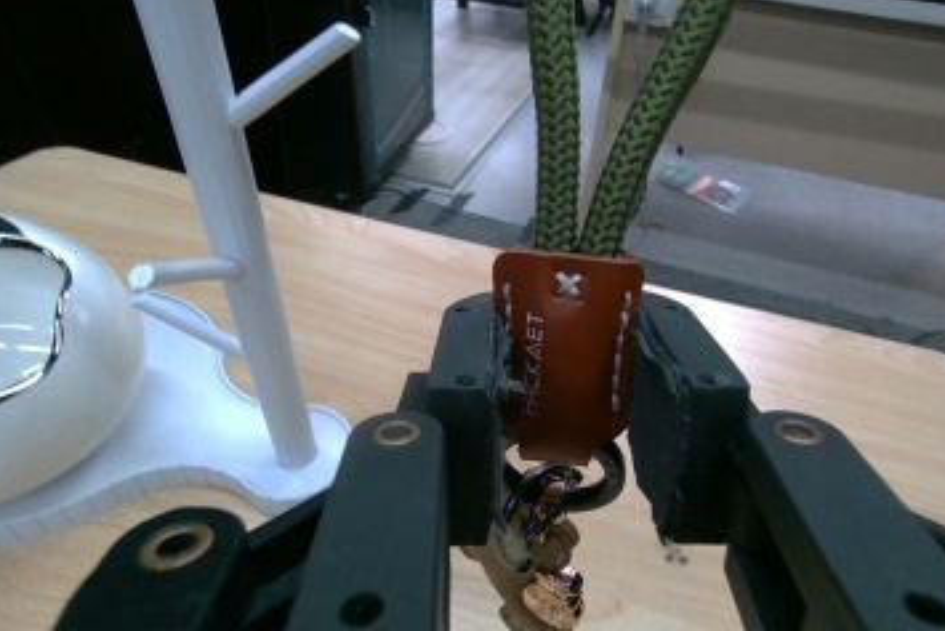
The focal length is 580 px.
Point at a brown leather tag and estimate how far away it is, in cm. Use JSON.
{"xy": [565, 294], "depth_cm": 9.1}
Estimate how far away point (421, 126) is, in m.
2.07
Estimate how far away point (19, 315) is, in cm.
28.4
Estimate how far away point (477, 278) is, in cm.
43.4
